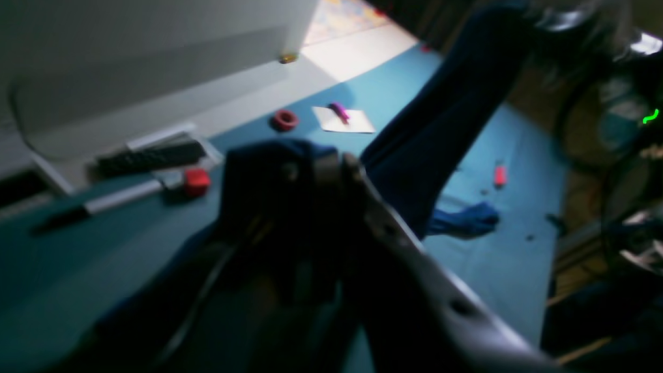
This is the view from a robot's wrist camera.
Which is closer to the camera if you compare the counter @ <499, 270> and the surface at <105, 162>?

surface at <105, 162>

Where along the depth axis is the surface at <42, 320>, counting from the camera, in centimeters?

33.8

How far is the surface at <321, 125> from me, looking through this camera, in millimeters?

763

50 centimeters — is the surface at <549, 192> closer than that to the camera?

no

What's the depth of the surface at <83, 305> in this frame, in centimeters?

36.1

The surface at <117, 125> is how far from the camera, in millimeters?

534

